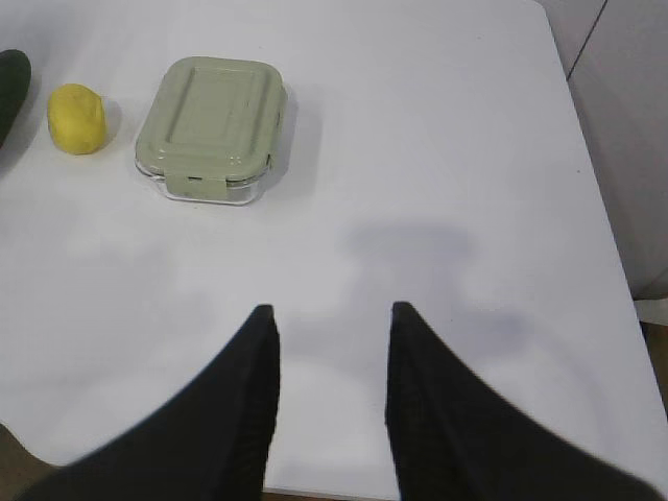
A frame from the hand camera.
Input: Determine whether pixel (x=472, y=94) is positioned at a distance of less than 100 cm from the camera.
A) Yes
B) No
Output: A) Yes
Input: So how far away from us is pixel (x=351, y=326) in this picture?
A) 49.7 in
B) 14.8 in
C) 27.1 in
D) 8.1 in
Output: B) 14.8 in
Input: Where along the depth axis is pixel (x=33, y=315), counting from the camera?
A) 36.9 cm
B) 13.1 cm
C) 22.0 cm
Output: A) 36.9 cm
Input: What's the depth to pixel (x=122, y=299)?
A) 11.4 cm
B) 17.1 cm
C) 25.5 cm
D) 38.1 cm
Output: D) 38.1 cm
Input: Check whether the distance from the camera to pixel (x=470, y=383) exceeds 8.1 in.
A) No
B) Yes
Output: A) No
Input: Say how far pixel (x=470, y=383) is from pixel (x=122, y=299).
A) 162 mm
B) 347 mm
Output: B) 347 mm
